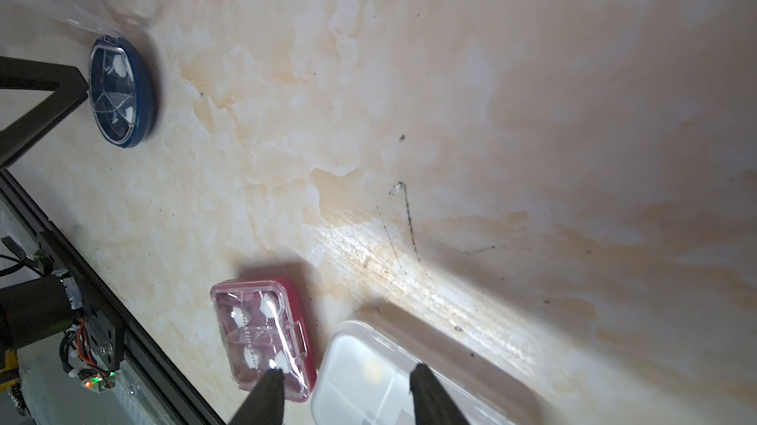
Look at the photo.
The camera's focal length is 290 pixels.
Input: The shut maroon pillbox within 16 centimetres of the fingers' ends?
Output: Yes.
